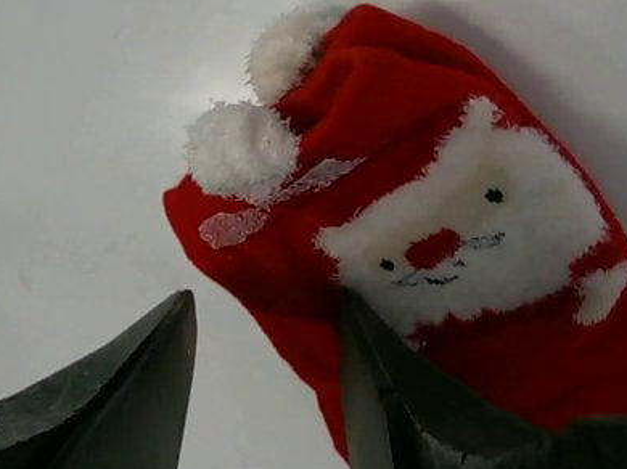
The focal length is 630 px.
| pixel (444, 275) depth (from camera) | 5.0 inches. |
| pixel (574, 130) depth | 4.5 inches. |
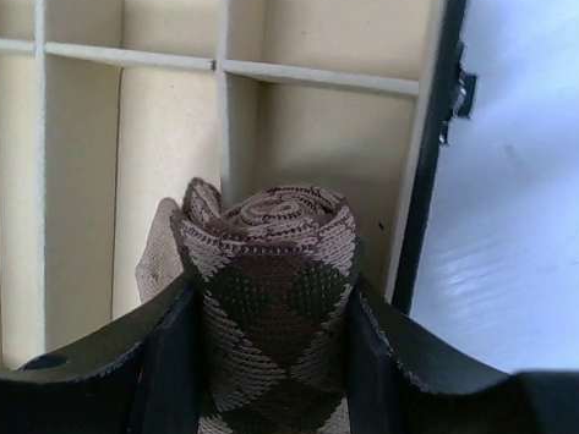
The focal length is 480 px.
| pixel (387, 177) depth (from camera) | 6.6 inches. |
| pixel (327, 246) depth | 4.4 inches. |
